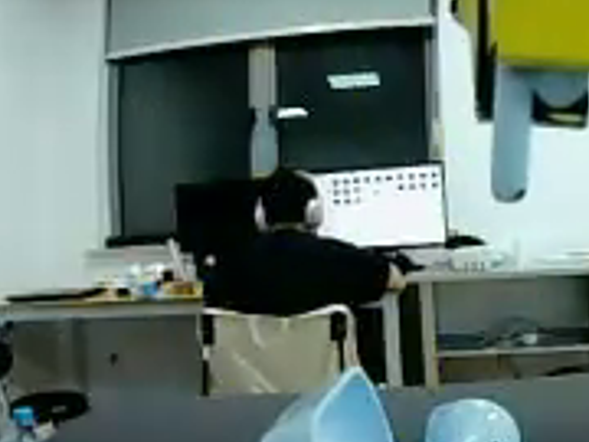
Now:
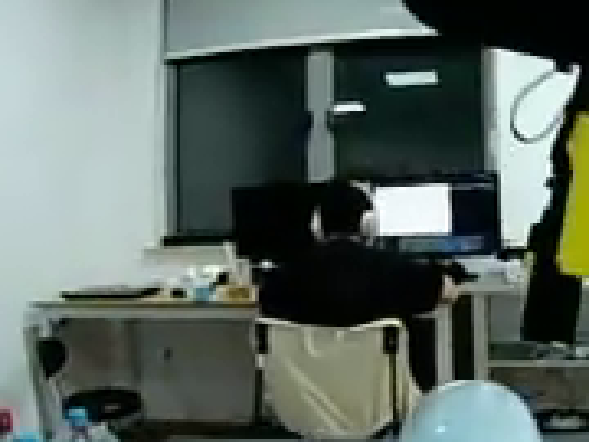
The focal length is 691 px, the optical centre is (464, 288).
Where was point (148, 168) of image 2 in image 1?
[91, 169]
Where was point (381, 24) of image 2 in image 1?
[322, 18]
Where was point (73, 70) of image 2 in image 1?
[16, 70]
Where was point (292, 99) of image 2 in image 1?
[235, 97]
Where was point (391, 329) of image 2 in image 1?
[337, 315]
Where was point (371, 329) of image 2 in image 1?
[317, 316]
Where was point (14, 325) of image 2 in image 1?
out of view
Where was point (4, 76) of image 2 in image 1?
out of view
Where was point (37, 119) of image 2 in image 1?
out of view
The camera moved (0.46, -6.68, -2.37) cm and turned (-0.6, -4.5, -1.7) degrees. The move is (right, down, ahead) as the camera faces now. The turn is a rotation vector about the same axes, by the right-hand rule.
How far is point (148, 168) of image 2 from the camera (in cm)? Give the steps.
Match in image 1: (91, 169)
Lens distortion: too large to triangulate
Depth by eye ≈ 302.0 cm
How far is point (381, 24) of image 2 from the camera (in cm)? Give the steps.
Match in image 1: (322, 18)
Lens distortion: too large to triangulate
Depth by eye ≈ 295.1 cm
